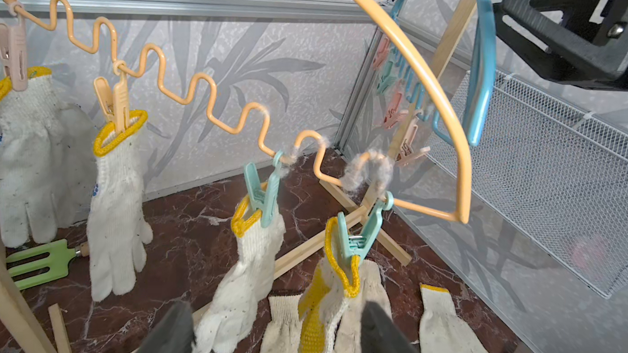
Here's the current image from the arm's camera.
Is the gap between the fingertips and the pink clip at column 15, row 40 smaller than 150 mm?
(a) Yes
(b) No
b
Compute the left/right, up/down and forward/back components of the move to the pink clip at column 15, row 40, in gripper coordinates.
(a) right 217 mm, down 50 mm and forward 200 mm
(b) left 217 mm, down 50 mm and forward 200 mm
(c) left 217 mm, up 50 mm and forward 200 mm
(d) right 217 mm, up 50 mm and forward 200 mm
c
